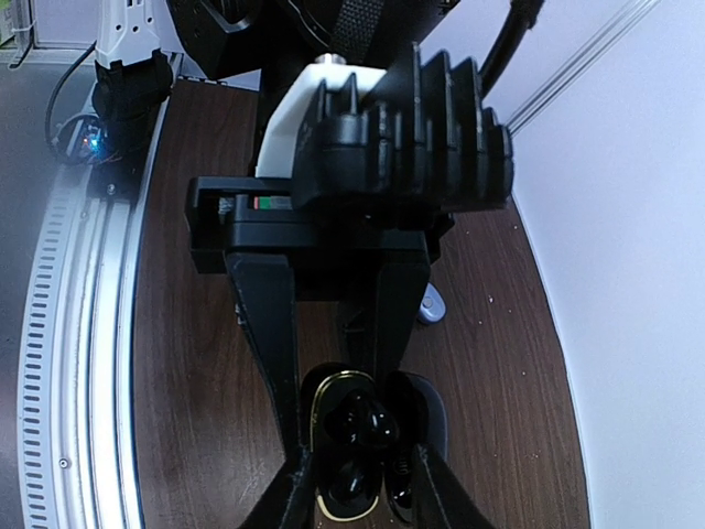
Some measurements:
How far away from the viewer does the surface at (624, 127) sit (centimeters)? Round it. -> 56 cm
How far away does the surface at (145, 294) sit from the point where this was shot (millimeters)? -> 362 mm
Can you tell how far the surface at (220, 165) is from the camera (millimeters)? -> 474 mm
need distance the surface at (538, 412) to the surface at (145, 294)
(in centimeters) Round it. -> 60 cm
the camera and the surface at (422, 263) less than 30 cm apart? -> yep
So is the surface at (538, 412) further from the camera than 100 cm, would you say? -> nope
